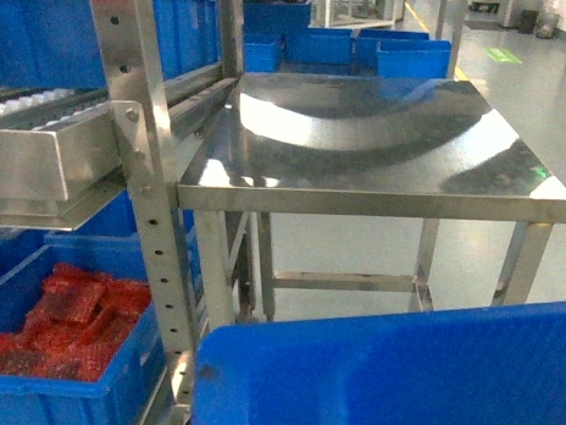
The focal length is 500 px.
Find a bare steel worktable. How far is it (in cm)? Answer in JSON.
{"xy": [323, 144], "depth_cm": 82.1}
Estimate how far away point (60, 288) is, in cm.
108.8
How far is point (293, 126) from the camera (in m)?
0.893
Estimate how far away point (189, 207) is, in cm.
69.5
